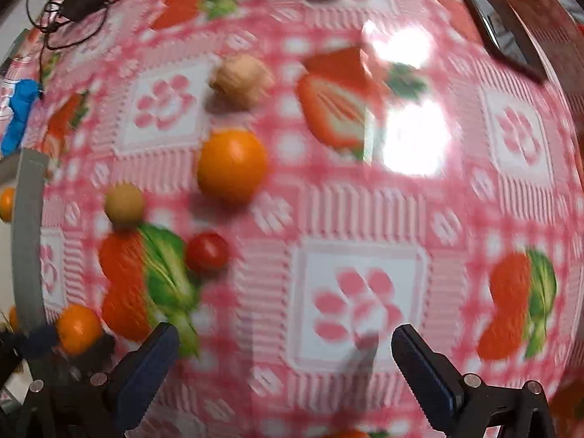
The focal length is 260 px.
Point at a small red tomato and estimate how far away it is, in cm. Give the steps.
Pixel: (206, 251)
Opposite edges: (205, 232), (207, 274)
Size in the image = √((207 − 205)² + (274 − 232)²) = 42 px
Physical size ≈ 2.6 cm
Depth = focal length × physical size ÷ size in the image = 260 × 2.6 ÷ 42 = 16.1 cm
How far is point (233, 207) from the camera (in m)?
0.159
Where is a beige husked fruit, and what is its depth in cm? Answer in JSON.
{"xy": [123, 202], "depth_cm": 14.5}
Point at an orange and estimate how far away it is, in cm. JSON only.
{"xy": [231, 169], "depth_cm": 13.4}
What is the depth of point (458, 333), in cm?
15.0
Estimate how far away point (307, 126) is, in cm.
15.4
